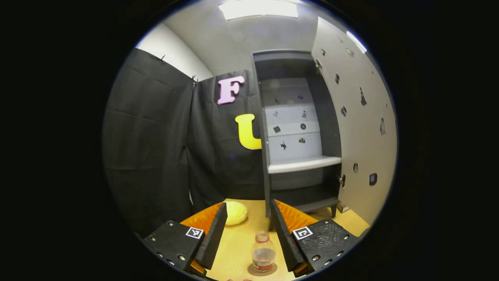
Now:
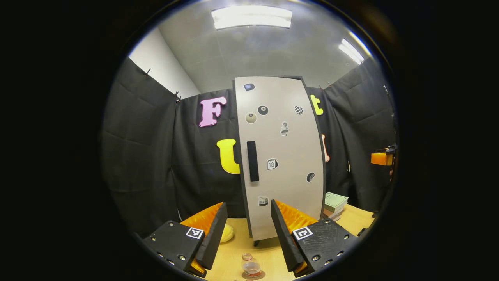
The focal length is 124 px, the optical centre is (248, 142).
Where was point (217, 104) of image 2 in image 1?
[235, 83]
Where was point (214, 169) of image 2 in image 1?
[232, 144]
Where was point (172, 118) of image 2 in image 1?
[189, 98]
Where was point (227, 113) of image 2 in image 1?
[245, 91]
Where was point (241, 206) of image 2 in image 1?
[259, 185]
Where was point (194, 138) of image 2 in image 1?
[211, 115]
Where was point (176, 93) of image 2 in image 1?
[192, 77]
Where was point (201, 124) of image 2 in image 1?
[219, 101]
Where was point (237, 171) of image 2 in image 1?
[256, 146]
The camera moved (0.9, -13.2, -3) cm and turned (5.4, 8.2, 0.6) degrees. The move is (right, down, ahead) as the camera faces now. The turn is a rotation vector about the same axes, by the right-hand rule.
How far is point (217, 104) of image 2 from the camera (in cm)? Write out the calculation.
In image 1: (235, 83)
Lens distortion: too large to triangulate
Depth ≈ 111.6 cm
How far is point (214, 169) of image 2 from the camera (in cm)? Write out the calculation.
In image 1: (232, 144)
Lens distortion: too large to triangulate
Depth ≈ 95.0 cm
